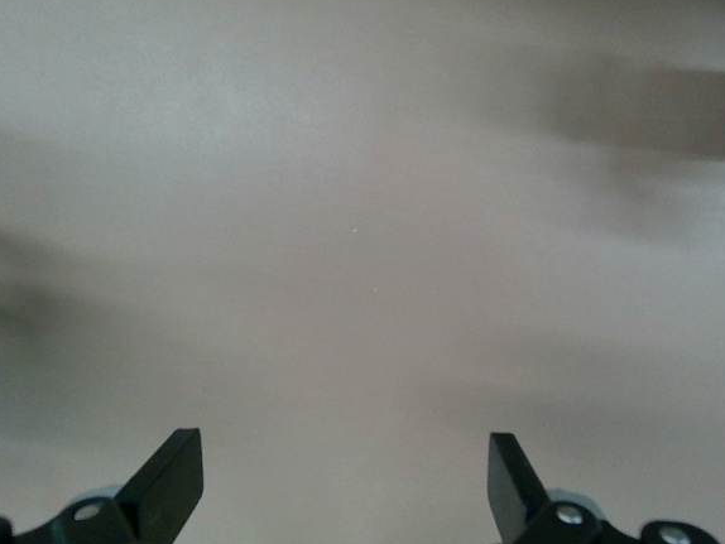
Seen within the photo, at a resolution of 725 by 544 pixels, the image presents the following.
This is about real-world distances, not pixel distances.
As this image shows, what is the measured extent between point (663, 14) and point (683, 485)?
57.2 centimetres

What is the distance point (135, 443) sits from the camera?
655 millimetres

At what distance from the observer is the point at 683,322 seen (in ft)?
1.883

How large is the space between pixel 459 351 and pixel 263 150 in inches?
13.33

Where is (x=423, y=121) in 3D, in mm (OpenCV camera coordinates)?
(71, -174, 561)

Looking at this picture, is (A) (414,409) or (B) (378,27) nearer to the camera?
(B) (378,27)

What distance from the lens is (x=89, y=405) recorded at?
65.2 centimetres

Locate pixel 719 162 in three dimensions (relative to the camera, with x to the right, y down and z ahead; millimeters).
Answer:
(412, -127, 542)

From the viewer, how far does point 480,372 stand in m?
0.604

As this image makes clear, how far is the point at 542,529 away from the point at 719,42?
25.03 inches

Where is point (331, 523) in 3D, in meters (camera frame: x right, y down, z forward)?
(-0.041, 0.335, 0.652)

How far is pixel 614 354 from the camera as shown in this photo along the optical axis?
0.586 metres

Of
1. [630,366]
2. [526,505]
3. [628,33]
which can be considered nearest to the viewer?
[526,505]

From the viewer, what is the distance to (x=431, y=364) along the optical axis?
607 mm

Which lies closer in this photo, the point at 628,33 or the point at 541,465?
the point at 628,33

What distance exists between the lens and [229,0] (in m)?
0.556

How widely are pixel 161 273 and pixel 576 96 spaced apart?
53.8 centimetres

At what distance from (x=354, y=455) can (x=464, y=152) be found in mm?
404

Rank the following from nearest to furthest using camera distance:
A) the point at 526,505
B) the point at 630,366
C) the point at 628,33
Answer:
the point at 526,505, the point at 628,33, the point at 630,366

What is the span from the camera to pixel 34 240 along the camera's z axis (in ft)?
2.036

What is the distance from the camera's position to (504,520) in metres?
0.125

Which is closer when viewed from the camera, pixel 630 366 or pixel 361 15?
pixel 361 15

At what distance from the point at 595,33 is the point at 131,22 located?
0.530 metres
